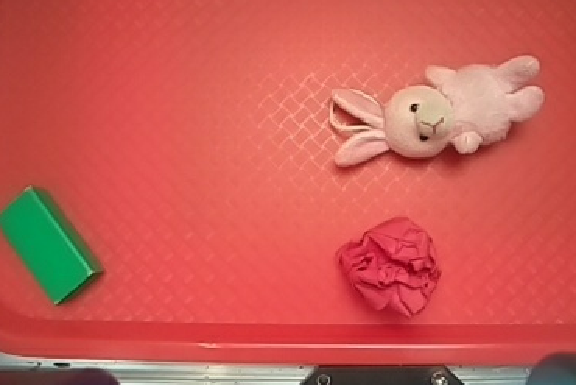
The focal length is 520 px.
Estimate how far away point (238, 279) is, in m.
0.283
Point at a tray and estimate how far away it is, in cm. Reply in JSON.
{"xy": [302, 339], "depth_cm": 27.1}
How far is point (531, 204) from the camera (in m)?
0.281
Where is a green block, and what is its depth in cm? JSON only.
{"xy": [49, 243], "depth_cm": 27.7}
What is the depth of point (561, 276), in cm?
27.9
